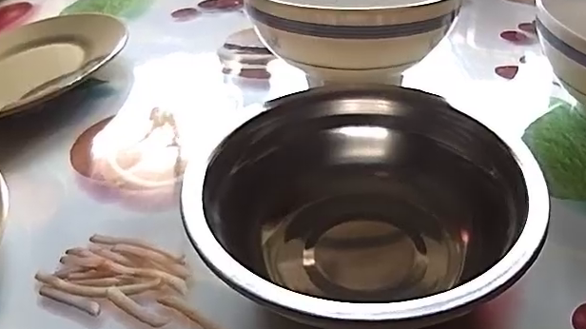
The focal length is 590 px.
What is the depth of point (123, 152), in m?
0.284
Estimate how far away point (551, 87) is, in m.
0.326
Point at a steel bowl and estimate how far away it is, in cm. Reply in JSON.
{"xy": [365, 211], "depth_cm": 24.3}
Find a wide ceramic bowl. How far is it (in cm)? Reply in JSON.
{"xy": [353, 11], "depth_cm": 22.9}
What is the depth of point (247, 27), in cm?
39.1
